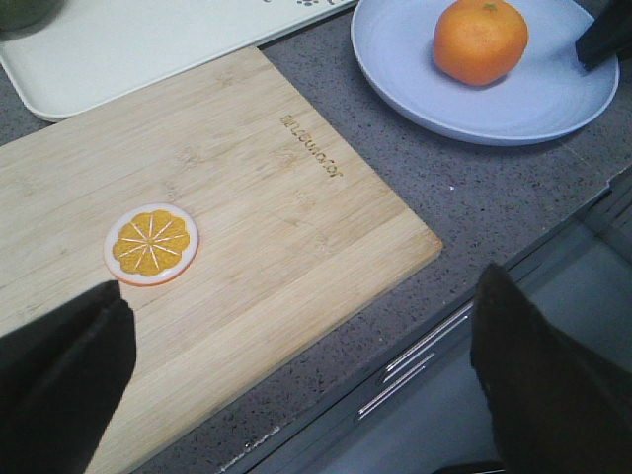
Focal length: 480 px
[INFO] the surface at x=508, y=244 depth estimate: 0.340 metres
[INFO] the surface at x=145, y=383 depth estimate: 0.263 metres
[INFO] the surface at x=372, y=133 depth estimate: 0.391 metres
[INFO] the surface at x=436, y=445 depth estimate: 1.004 metres
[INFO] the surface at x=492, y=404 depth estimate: 0.096 metres
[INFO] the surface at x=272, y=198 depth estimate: 0.332 metres
